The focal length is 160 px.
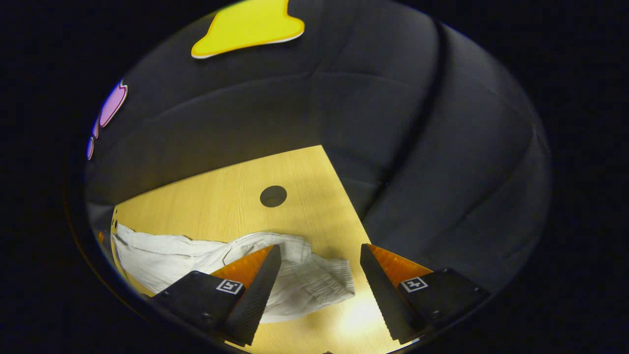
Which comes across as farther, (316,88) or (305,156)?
(305,156)

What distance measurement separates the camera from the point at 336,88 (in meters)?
0.254

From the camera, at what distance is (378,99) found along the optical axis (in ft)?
0.917

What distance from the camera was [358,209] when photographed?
0.543 m

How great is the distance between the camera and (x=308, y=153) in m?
0.417

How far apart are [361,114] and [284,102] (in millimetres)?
173

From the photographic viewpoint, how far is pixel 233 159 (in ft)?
1.143

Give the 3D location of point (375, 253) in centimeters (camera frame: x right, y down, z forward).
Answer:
(5.2, 7.1, 11.5)

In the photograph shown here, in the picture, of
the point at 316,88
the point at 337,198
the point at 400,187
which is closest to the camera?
the point at 316,88

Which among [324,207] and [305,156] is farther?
[305,156]

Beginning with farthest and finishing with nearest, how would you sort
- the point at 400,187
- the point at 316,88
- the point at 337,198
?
the point at 400,187 → the point at 337,198 → the point at 316,88

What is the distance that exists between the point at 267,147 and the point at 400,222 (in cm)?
49.2

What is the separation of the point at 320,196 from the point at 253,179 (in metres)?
0.170

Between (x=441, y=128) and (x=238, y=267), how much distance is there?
44.4 centimetres

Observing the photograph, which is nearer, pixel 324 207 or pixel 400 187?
pixel 324 207

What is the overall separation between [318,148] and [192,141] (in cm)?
31.5

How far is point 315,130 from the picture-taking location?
347mm

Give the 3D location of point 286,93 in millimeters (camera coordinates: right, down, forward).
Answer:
(-53, -179, 241)

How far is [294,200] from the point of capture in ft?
1.045

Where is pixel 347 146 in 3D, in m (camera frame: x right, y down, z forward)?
(0.085, -0.103, 0.402)

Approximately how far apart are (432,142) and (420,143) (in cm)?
3.5

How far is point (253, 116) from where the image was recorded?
0.866 ft

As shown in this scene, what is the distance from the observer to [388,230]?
20.40 inches
